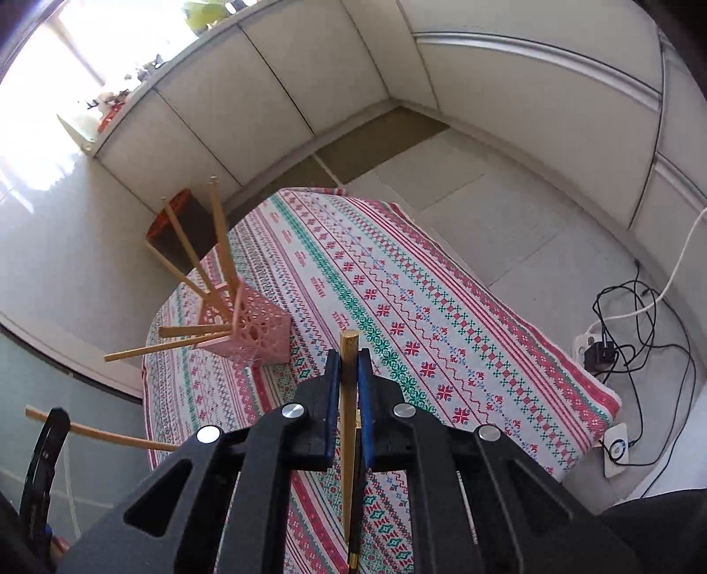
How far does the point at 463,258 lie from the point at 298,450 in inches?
23.38

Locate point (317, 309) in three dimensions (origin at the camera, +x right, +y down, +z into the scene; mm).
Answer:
(-40, 22, 342)

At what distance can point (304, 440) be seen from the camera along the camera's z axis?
0.070 m

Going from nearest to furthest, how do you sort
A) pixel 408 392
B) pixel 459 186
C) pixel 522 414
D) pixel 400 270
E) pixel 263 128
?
1. pixel 522 414
2. pixel 408 392
3. pixel 400 270
4. pixel 459 186
5. pixel 263 128

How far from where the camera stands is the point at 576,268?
0.435 meters

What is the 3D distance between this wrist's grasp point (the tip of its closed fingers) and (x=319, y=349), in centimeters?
18.8

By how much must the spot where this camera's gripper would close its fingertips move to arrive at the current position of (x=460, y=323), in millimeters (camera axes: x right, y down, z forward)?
(110, -5, 124)

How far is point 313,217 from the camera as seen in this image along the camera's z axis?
450 millimetres

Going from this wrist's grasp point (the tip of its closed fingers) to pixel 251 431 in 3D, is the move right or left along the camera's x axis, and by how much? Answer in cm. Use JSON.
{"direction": "left", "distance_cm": 2.9}

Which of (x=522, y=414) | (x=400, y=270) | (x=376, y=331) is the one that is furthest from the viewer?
(x=400, y=270)

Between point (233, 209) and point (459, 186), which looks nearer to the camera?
point (459, 186)

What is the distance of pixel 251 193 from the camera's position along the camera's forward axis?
1150 mm

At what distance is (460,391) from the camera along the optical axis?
0.223 meters

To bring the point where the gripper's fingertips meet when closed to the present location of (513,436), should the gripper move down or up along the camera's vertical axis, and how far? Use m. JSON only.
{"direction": "down", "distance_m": 0.088}

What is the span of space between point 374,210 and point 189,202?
808mm

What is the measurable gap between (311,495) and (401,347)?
186mm

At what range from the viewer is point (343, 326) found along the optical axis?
313mm

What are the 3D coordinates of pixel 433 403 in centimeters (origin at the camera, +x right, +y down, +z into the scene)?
(7.8, 10.4, 22.9)

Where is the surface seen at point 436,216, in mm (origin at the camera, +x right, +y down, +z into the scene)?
(230, -198, 668)

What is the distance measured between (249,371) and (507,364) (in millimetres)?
311

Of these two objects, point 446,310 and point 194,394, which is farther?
point 194,394

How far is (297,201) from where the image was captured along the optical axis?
0.485 m

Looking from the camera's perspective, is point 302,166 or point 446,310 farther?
point 302,166

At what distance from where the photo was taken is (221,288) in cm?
29.0

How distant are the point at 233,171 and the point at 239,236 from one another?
0.730 meters

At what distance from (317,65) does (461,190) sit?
2.548 feet

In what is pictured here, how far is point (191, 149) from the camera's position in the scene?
867 millimetres
